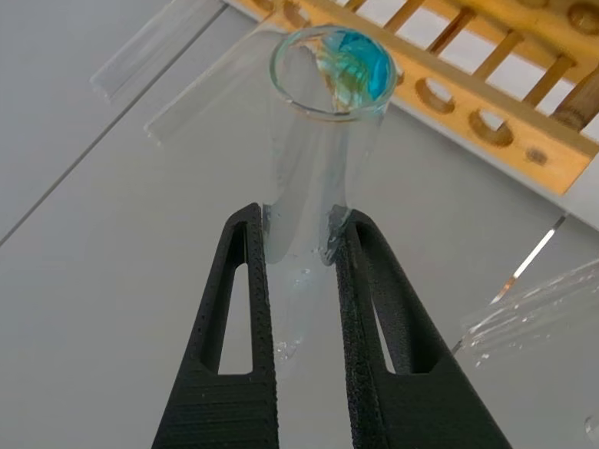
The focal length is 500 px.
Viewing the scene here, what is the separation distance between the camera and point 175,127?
0.507m

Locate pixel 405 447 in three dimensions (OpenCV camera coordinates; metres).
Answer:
(0.015, 0.031, 0.070)

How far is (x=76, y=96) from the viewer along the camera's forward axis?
1.764 ft

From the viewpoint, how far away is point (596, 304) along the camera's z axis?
15.70 inches

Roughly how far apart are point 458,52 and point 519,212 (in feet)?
0.504

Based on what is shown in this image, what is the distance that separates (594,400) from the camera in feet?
1.244

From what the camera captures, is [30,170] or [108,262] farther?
[30,170]

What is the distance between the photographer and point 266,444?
0.230ft

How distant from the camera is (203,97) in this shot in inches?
20.11

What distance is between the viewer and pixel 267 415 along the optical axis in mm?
75

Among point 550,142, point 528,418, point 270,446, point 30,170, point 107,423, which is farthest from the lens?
point 30,170

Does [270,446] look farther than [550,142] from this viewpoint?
No

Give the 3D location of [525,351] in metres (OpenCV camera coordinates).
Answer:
(0.175, 0.099, 0.397)

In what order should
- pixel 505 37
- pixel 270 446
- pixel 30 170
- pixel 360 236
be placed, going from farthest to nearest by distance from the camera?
pixel 30 170, pixel 505 37, pixel 360 236, pixel 270 446

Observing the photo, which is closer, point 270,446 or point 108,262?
point 270,446

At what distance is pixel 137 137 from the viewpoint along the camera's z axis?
1.674 feet

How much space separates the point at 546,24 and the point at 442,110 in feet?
0.239

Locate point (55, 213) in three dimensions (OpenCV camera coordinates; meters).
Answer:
(-0.256, -0.011, 0.499)

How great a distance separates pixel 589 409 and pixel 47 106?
1.933ft

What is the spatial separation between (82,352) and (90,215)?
13.8 cm

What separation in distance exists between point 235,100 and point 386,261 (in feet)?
1.396

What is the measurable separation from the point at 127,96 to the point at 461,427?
1.733 ft

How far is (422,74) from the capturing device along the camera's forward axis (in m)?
0.233
